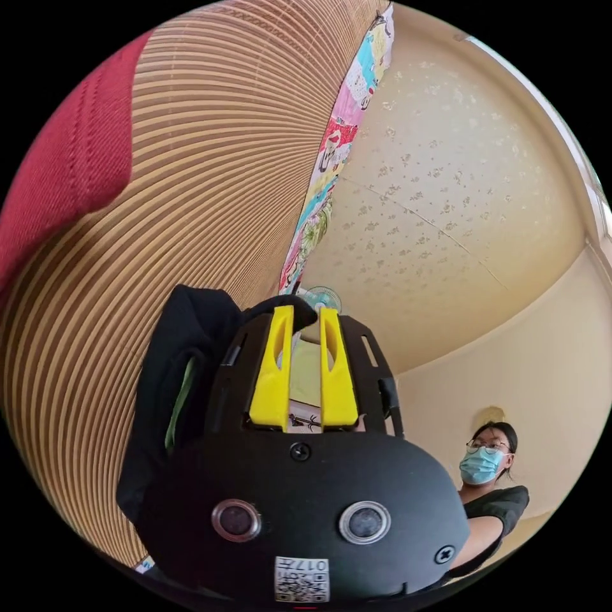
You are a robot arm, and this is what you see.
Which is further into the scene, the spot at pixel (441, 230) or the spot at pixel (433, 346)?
spot at pixel (433, 346)
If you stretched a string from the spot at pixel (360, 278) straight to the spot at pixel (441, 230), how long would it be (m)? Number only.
0.85
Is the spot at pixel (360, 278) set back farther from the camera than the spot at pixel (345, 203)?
Yes
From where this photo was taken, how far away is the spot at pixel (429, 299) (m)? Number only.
1.60
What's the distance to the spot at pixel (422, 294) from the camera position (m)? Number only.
1.58
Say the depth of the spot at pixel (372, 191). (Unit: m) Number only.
1.01
